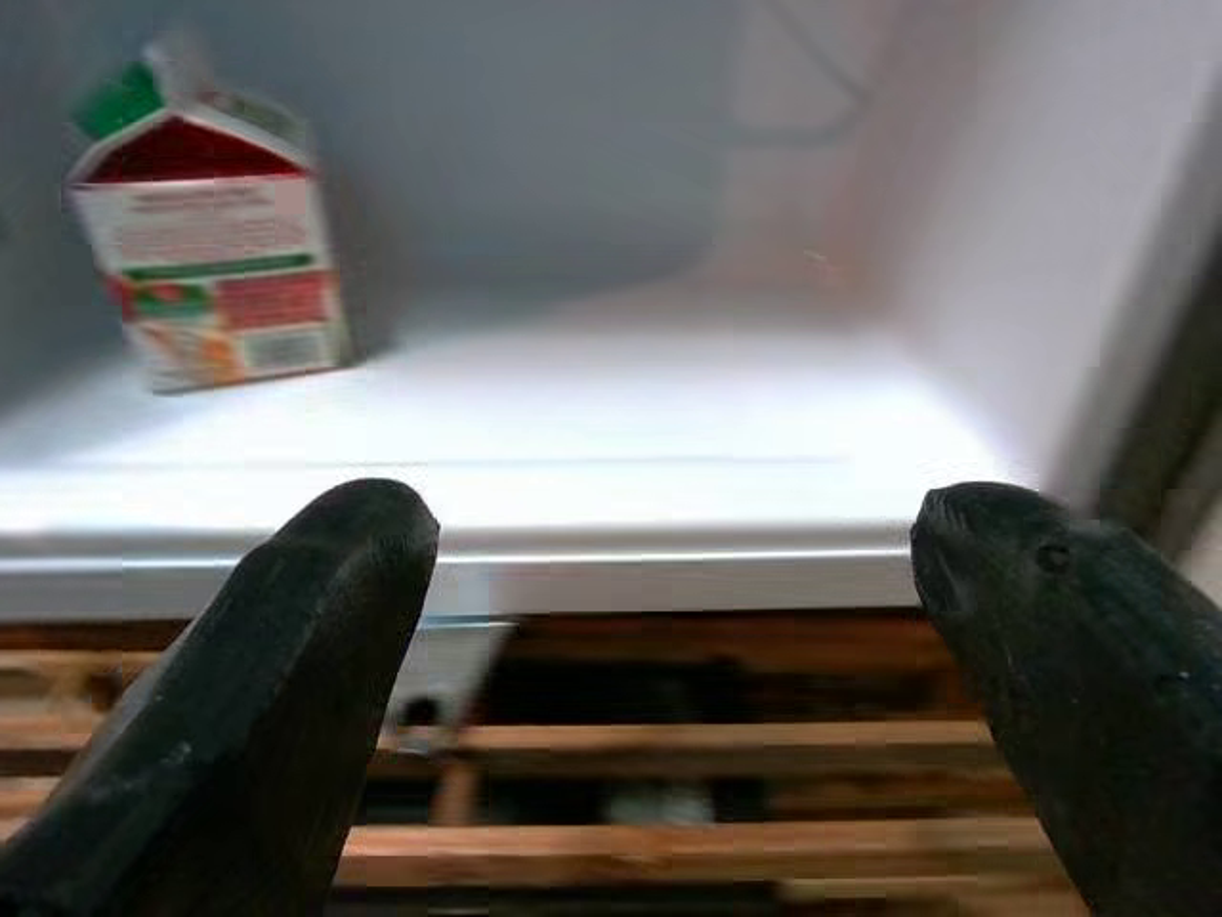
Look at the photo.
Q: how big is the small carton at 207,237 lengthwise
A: 10.5 cm
